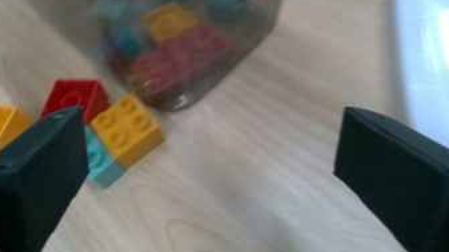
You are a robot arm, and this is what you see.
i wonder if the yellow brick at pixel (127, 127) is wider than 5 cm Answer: no
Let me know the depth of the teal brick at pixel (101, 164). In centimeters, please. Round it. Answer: about 16 cm
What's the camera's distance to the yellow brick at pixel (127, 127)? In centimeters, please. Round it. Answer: about 17 cm
